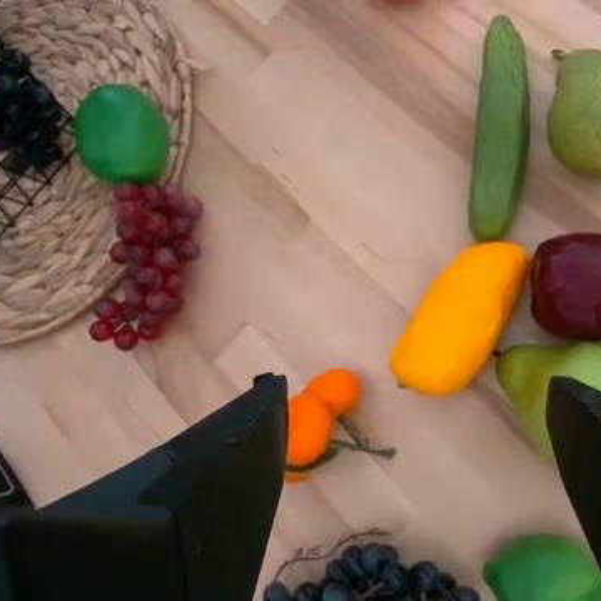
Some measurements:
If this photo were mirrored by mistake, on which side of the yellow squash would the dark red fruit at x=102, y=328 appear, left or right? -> right
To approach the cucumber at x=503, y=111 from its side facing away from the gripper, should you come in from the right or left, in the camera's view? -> right
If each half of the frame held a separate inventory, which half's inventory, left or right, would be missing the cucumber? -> left
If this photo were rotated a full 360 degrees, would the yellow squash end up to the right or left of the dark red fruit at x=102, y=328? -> right
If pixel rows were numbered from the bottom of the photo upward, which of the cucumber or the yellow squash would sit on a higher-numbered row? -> the cucumber
